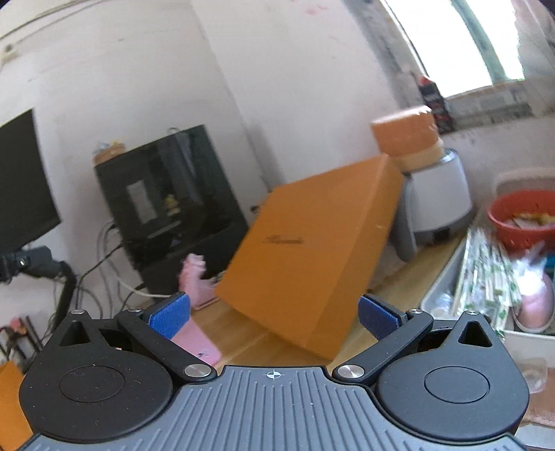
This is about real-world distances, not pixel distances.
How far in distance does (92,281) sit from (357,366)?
0.93m

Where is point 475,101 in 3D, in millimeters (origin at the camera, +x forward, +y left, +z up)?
(389, -441, 287)

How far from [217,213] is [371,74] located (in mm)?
578

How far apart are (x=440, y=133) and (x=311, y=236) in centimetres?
41.1

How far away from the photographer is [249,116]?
997 mm

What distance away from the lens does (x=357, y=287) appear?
0.28 metres

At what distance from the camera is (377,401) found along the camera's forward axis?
45 mm

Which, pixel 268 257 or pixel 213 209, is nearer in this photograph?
pixel 268 257

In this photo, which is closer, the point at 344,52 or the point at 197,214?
the point at 344,52

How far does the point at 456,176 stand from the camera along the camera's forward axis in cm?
34.0

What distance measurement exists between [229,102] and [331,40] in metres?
0.58

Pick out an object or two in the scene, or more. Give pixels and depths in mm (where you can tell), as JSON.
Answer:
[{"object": "pink toy", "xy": [195, 283], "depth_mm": 548}, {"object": "white appliance", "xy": [433, 201], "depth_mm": 349}, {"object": "pink mat", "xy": [194, 343], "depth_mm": 404}, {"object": "red basket", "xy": [520, 218]}]

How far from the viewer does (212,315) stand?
49.1 cm

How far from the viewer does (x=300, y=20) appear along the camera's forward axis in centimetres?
56.8

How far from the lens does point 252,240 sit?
1.624ft

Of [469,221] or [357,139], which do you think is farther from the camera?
[357,139]

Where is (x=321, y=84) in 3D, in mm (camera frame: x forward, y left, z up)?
(648, -132, 419)

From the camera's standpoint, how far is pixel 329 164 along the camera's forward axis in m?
0.77
